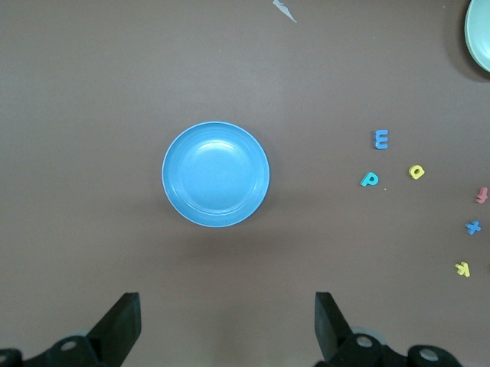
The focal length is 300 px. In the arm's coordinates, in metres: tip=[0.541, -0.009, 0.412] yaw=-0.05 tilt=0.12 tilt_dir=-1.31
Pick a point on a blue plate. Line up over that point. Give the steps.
Blue plate: pixel (216, 174)
Spot straight below the gripper: (233, 175)
Offset right in the picture ≈ -0.034 m
Offset up in the picture ≈ 0.003 m
Picture right, in the arm's axes = (cos(yaw), sin(yaw)) = (cos(-0.05), sin(-0.05)) = (0.999, -0.050)
Picture up, in the arm's axes = (-sin(yaw), cos(yaw)) = (0.050, 0.999)
Move = offset right · picture right + offset up · picture up = -0.034 · (0.999, -0.050) + 0.003 · (0.050, 0.999) = (-0.034, 0.005) m
New position = tip + move = (0.541, -0.009) + (-0.034, 0.005) = (0.507, -0.004) m
Length of the move = √((-0.034)² + 0.005²) = 0.034 m
Already lined up (within 0.02 m)? 0.034 ≥ 0.02, so no
